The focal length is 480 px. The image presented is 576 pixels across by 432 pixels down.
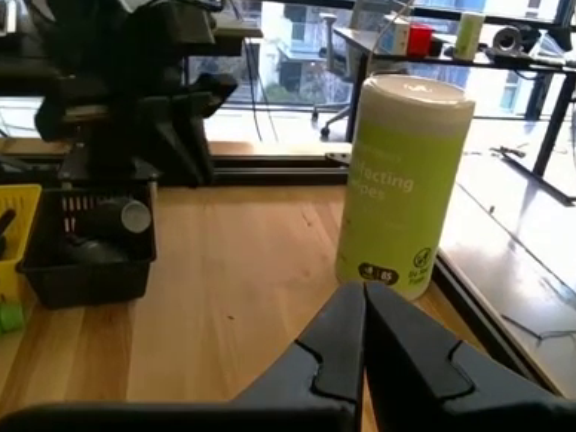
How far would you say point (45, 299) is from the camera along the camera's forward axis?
438mm

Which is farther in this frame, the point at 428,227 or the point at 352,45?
the point at 352,45

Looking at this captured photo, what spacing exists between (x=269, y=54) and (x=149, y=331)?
10.968ft

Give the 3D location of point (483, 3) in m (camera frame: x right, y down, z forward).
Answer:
(1.492, -1.622, 3.545)

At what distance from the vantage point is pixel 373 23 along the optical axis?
2900 millimetres

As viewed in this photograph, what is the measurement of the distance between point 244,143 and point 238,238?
29.0cm

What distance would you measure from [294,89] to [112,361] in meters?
3.427

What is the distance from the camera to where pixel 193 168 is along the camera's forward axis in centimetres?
40.3

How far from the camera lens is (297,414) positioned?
0.035 m

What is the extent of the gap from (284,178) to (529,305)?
5.190 feet

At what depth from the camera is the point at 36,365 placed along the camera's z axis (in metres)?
0.393

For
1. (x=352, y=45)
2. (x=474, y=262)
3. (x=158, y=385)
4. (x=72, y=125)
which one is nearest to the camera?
(x=72, y=125)

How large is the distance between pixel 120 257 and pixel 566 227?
2.680 m

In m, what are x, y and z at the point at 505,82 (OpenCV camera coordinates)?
(1.804, -1.108, 3.842)

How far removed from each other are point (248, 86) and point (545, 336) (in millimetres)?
2659

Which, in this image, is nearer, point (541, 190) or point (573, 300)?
point (573, 300)

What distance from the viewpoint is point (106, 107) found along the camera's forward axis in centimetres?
37.2

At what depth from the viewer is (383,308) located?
3.43 inches

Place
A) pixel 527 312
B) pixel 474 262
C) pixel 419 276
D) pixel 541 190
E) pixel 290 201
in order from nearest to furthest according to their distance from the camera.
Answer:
pixel 419 276
pixel 290 201
pixel 527 312
pixel 474 262
pixel 541 190

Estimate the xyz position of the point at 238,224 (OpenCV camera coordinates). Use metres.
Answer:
(-0.062, 0.011, 0.618)

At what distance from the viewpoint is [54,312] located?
0.449 meters

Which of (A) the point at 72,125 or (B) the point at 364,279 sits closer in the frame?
(A) the point at 72,125

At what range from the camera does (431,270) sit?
506 millimetres
